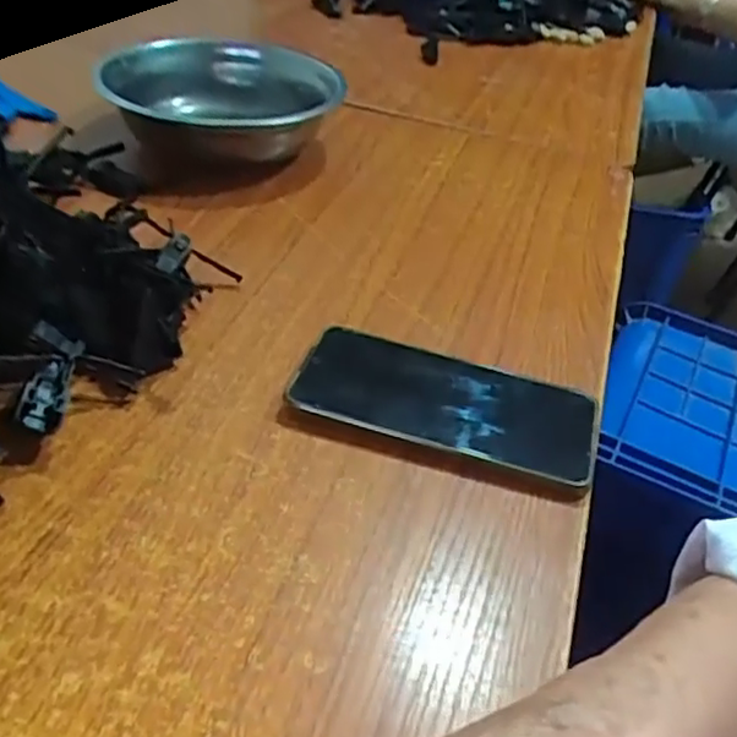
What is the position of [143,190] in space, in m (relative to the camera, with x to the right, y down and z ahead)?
(-0.171, -0.136, 0.574)

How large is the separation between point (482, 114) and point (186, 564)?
1.973 feet

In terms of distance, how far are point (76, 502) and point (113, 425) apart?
0.053 meters

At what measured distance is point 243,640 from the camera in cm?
30.3

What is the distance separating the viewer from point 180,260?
47.2 cm

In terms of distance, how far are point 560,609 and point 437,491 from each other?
82mm

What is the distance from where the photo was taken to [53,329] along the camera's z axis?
400 mm

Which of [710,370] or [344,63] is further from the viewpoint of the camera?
[344,63]

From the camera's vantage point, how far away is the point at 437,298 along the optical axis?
1.643 feet

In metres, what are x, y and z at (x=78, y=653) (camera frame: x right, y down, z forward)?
(-0.113, 0.111, 0.293)

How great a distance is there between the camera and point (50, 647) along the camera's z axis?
0.962 feet

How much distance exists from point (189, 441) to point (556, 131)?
0.534 m

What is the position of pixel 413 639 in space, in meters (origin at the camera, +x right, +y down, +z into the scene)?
(0.019, 0.113, 0.314)

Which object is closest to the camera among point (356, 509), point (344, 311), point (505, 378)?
point (356, 509)

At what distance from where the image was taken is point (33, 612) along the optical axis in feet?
0.997

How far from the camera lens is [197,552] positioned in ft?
1.091

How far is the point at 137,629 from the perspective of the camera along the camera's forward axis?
0.995 feet

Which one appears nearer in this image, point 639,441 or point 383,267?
point 383,267

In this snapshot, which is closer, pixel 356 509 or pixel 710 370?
pixel 356 509

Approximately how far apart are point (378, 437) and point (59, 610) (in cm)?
16.9

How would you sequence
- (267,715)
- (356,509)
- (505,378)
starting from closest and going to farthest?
(267,715)
(356,509)
(505,378)

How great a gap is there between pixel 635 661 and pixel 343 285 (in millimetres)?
354

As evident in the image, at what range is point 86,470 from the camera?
0.359m
